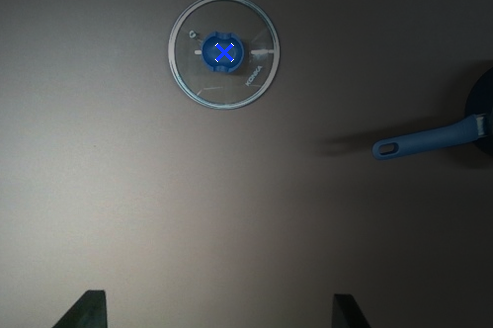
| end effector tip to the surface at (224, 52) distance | 44.4 centimeters |
